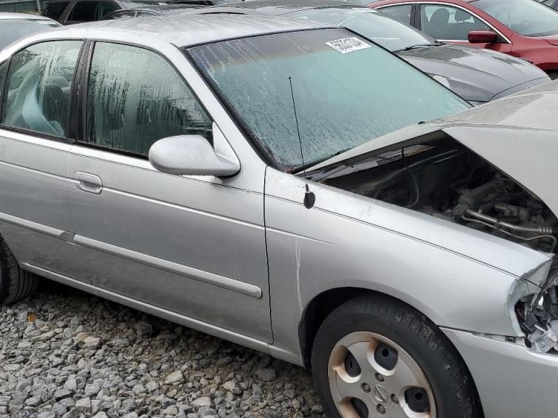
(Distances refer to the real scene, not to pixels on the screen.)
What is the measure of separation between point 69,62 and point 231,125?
1.25 metres

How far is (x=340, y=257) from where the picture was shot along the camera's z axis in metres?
2.86

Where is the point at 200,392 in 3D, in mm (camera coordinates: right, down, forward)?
(-376, 887, 3704)

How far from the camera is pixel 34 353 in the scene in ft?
14.0

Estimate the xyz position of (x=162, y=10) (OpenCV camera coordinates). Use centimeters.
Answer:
(-198, -338, 1350)

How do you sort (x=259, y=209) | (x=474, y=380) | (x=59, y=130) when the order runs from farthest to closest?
1. (x=59, y=130)
2. (x=259, y=209)
3. (x=474, y=380)

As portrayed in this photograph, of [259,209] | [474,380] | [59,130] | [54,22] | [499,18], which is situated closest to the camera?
[474,380]

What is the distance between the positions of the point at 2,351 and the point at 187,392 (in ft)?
4.07

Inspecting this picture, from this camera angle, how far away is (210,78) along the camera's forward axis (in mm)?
3483

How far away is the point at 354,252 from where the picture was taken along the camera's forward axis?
281 cm

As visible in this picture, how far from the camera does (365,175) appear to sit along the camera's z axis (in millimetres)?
3254

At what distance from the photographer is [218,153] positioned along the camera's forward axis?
3.28 m

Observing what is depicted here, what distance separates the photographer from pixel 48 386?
389 cm

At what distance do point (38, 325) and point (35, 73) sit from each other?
144 cm

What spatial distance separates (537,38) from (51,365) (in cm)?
635

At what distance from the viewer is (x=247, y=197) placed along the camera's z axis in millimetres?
3179

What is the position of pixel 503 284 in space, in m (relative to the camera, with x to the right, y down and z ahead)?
(0.74, 0.25, 2.48)

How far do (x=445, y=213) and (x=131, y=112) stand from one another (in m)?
1.59

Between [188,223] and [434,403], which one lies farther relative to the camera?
[188,223]

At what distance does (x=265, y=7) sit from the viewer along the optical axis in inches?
336

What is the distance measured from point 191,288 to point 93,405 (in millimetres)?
770

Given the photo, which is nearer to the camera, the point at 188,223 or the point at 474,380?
the point at 474,380

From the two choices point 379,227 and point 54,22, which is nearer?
point 379,227
